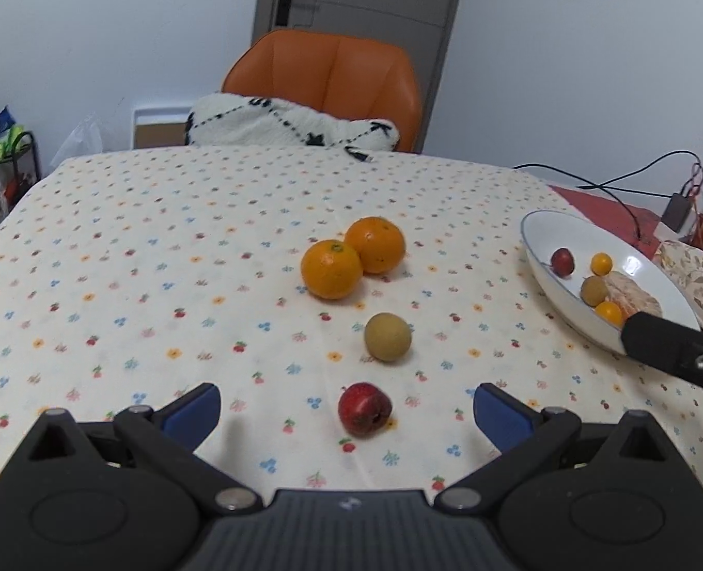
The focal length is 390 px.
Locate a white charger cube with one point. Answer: Not found.
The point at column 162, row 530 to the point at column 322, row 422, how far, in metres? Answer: 0.136
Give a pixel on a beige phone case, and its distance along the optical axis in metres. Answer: Can't see any beige phone case.
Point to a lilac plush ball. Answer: Not in view.
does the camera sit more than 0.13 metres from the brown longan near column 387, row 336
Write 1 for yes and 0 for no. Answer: 1
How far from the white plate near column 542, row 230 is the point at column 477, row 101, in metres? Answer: 1.344
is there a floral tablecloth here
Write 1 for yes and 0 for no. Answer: 1
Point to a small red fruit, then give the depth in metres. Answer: column 365, row 409, 0.166 metres
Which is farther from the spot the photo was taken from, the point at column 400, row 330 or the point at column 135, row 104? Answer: point at column 135, row 104
